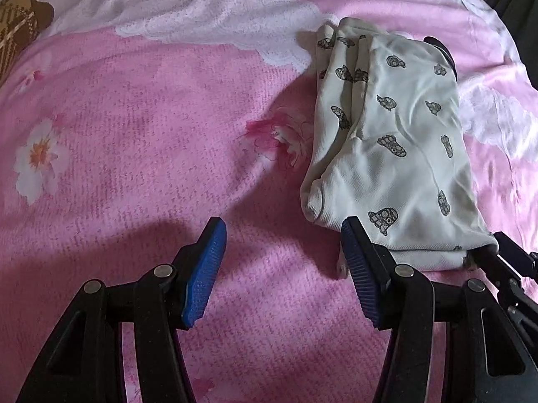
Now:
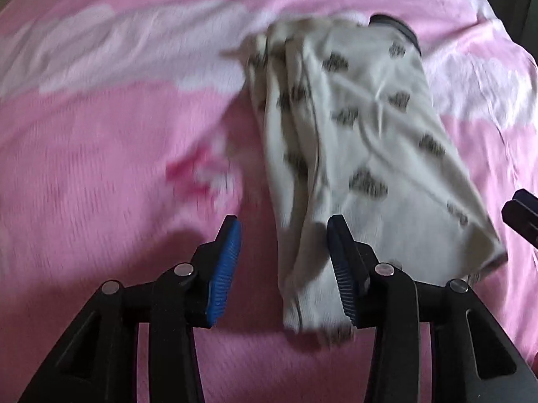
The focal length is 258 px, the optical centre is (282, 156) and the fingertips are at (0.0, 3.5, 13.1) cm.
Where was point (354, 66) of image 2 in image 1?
[408, 70]
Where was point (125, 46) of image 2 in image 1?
[208, 14]
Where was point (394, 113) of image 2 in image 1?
[427, 115]
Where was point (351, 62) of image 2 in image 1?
[407, 65]
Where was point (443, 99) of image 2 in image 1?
[466, 122]
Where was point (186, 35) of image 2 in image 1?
[266, 19]
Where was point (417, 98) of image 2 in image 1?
[447, 111]
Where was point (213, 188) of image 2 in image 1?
[291, 149]
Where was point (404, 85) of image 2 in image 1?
[439, 98]
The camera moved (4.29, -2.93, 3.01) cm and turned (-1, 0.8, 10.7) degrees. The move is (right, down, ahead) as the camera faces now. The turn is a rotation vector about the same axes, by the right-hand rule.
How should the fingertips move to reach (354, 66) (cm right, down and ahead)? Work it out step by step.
In image 1: (408, 70)
Lens distortion: too large to triangulate
Depth: about 19.5 cm
Right of the camera: about 5.9 cm
Down from the camera: about -7.3 cm
Offset = (right, down, depth) - fingertips = (5.9, -7.3, 19.5) - (0.0, 3.5, 13.1) = (5.9, -10.8, 6.4) cm
If I closed now, would that point be between the fingertips? no
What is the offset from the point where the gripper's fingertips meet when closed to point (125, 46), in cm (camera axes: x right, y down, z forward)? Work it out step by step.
In image 1: (208, 14)
Lens distortion: too large to triangulate
Depth: about 19.4 cm
Right of the camera: about -14.9 cm
Down from the camera: about -10.4 cm
Offset = (right, down, depth) - fingertips = (-14.9, -10.4, 19.4) - (0.0, 3.5, 13.1) = (-14.9, -13.9, 6.3) cm
If I closed now, would that point be between the fingertips? no
